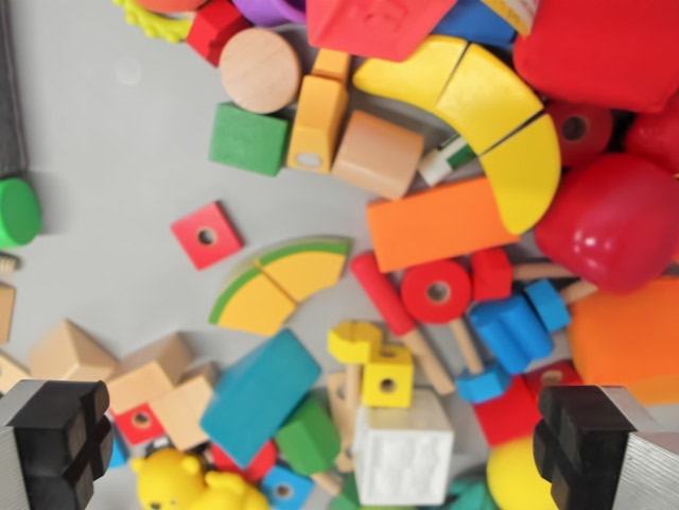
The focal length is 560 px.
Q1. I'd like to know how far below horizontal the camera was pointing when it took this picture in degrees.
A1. 73

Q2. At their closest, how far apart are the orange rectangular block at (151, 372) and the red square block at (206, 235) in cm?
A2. 4.9

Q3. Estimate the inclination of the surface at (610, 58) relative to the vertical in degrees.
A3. 76

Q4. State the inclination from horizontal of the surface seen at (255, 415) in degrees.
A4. 50

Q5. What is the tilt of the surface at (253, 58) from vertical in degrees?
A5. 87

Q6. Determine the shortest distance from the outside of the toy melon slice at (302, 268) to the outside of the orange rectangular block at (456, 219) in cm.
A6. 1.6

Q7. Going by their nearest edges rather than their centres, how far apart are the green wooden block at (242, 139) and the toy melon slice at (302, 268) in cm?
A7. 4.6

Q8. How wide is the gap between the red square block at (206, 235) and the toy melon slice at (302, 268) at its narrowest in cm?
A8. 1.4

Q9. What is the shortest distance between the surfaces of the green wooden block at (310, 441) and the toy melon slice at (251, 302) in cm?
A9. 5.1

